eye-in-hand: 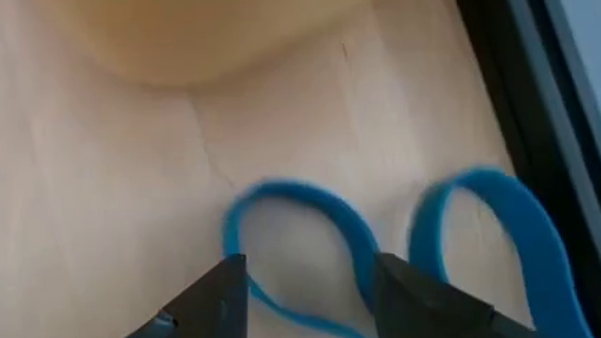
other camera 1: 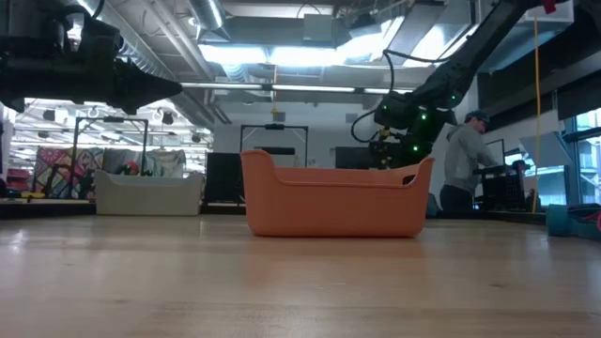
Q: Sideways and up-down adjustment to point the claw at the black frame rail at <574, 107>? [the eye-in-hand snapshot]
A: Right 8.9 centimetres; up 3.5 centimetres.
